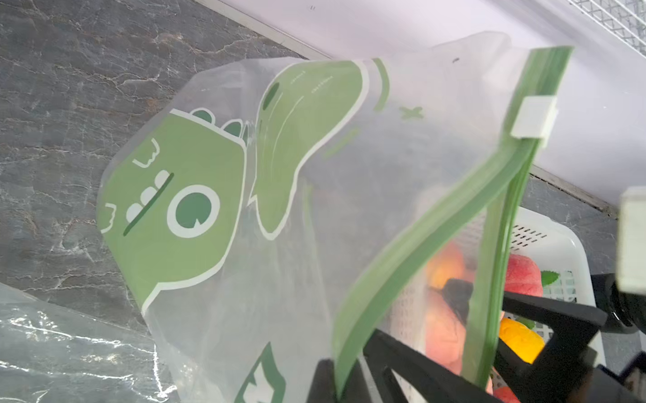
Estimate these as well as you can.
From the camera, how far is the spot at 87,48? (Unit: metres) 0.340 metres
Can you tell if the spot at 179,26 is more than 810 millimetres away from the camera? No
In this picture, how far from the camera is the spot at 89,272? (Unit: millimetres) 287 millimetres
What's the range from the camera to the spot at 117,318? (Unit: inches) 11.2 inches
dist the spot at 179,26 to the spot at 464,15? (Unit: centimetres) 36.3 centimetres
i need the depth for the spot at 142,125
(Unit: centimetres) 34.0 centimetres
